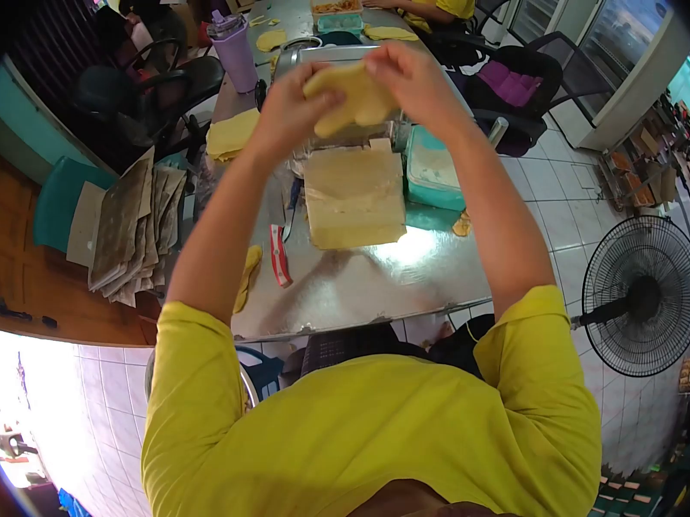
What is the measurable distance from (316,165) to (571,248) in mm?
1525

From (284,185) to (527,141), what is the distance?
90.0cm

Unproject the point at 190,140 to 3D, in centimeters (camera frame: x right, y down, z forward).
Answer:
(-96.1, -73.0, 131.8)

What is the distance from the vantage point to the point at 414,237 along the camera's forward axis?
5.621 feet

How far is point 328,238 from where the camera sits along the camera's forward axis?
18.52 inches

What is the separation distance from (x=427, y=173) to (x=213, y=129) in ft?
1.648

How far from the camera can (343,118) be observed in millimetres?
300

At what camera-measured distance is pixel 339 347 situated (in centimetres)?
51.0

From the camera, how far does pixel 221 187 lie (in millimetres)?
236

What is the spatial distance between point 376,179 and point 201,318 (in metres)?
0.358

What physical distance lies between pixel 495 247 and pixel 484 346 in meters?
0.122

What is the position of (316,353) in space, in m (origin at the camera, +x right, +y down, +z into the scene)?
(-0.058, 0.194, 0.515)

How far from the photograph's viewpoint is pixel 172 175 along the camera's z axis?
745 millimetres

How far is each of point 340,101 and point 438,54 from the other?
4.123 ft

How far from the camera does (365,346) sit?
52.9 cm

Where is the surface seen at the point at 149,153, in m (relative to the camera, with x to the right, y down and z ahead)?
(-0.669, -0.358, 0.670)

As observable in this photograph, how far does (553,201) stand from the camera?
1190mm

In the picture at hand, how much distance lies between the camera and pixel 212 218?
0.237 m
